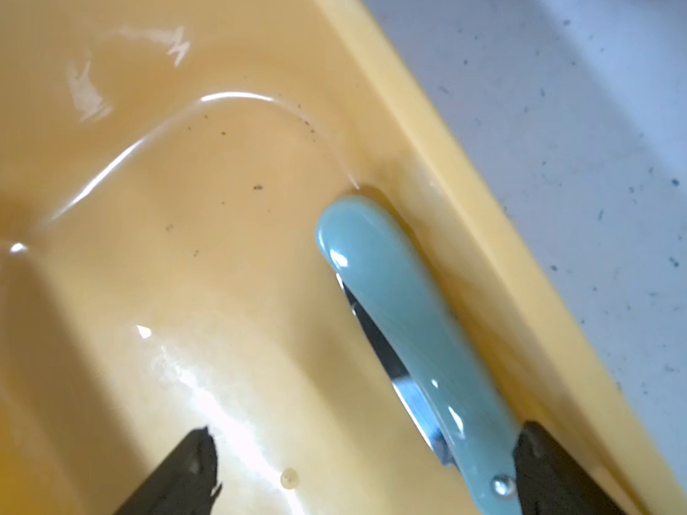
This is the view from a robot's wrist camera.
Tell me the distance between the camera and the fruit knife at (407, 341). Report lengths in cm. Answer in JSON. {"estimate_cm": 11.6}
How much is the distance from the fruit knife at (407, 341) to point (235, 173)? Report lengths in cm. Answer in JSON. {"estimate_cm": 7.0}
What's the camera depth reading for point (631, 10)? Report lengths in cm. Answer in JSON. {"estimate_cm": 11.1}
What is the Euclidean distance between point (561, 226) and point (214, 202)? Report lengths in cm. Answer in JSON. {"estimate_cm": 10.6}
Tell me the distance from the viewpoint to point (574, 139). Report lengths in cm. Answer in JSON. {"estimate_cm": 11.6}
what depth is point (235, 173) at
Report lengths in cm. Answer in JSON. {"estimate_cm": 13.0}
